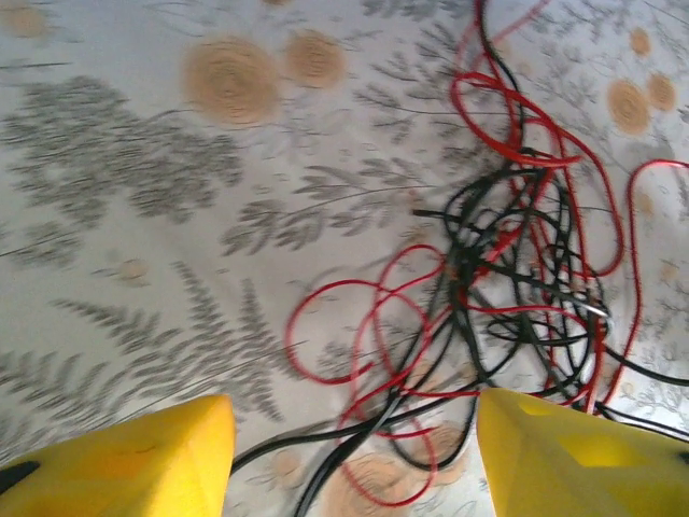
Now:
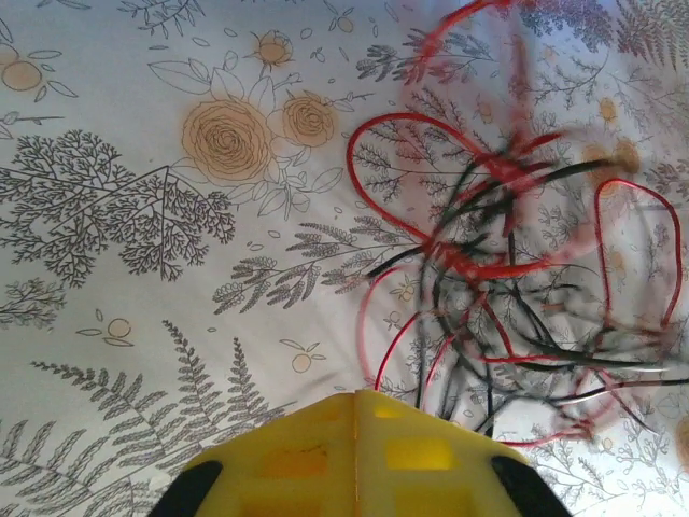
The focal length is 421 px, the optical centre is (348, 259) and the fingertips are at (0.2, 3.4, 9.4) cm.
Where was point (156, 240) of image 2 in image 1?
[166, 184]
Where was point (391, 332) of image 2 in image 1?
[403, 274]
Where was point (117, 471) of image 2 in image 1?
[140, 400]
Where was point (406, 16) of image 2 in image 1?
out of view
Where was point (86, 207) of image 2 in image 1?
[96, 152]
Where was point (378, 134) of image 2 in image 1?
[386, 73]
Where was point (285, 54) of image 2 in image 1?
out of view
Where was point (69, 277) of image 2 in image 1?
[84, 220]
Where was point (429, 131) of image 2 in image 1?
[440, 70]
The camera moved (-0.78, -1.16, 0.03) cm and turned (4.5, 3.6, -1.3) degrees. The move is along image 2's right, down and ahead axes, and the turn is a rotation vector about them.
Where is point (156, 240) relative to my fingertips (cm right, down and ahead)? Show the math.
Match in image 1: (166, 184)
Lens distortion: small
Without the rotation = (166, 184) rotated by (-4.5, -3.6, 1.3) degrees = (137, 212)
Disparity in y = 212 − 240 = -28 px
Pixels from centre = 212 − 259 = -47 px
Depth = (focal length × move down − pixels from centre × move ahead) / disparity = (421 × (-1.16) − (-47) × 0.03) / (-28) = (-488.36 − (-1.41)) / (-28) = -486.95 / (-28) = 17.4 cm
Right of the camera = (x − centre x) × depth / focal length = (156 − 348) × 17.4 / 421 = -7.9 cm
Down from the camera = (y − centre y) × depth / focal length = (240 − 259) × 17.4 / 421 = -0.8 cm
From the fingertips = (right, down, depth) − fingertips = (-7.9, -0.8, 17.4) − (0.2, 3.4, 9.4) = (-8.1, -4.2, 8.0) cm
Between the fingers? no
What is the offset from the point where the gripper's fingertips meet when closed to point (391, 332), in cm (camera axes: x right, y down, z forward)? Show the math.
Match in image 1: (403, 274)
Lens distortion: small
Without the rotation = (403, 274) rotated by (-4.5, -3.6, 1.3) degrees = (376, 308)
Disparity in y = 308 − 332 = -24 px
Pixels from centre = 308 − 259 = 49 px
Depth = (focal length × move down − pixels from centre × move ahead) / disparity = (421 × (-1.16) − 49 × 0.03) / (-24) = (-488.36 − 1.47) / (-24) = -489.83 / (-24) = 20.4 cm
Right of the camera = (x − centre x) × depth / focal length = (391 − 348) × 20.4 / 421 = 2.1 cm
Down from the camera = (y − centre y) × depth / focal length = (332 − 259) × 20.4 / 421 = 3.5 cm
From the fingertips = (right, down, depth) − fingertips = (2.1, 3.5, 20.4) − (0.2, 3.4, 9.4) = (1.9, 0.1, 11.0) cm
Between the fingers? no
